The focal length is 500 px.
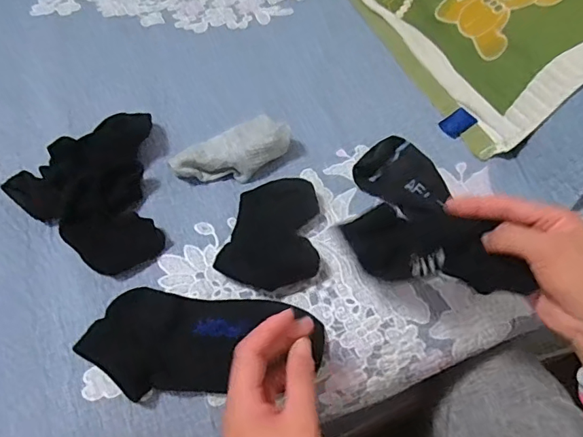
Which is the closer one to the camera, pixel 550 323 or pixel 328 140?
pixel 550 323

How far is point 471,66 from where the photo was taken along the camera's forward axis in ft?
1.849

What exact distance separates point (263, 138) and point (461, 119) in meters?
0.225

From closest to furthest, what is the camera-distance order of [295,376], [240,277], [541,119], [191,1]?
[295,376], [240,277], [541,119], [191,1]

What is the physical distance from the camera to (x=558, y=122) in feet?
1.595

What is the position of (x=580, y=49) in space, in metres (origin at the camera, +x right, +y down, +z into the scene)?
(0.281, -0.165, 0.484)

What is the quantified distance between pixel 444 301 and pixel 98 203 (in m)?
0.339

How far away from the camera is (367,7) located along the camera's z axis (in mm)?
677

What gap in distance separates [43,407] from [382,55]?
0.529 metres

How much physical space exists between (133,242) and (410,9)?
45.9 cm

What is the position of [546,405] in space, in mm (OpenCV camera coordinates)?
(240, 176, 468)

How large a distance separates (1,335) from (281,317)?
257 mm

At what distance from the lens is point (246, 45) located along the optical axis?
25.30 inches

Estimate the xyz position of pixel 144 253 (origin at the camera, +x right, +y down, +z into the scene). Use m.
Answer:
(-0.139, 0.033, 0.470)

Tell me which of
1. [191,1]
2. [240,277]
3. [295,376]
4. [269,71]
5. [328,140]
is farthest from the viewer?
[191,1]

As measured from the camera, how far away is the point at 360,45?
64.0cm

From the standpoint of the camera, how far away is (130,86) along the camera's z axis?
1.963 ft

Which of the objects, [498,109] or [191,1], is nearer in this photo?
[498,109]

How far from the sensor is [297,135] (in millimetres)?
558

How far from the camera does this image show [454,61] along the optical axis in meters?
0.583

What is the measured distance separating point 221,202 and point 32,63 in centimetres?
32.9

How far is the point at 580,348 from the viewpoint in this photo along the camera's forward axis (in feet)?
1.134

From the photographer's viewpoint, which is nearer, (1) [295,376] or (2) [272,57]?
(1) [295,376]
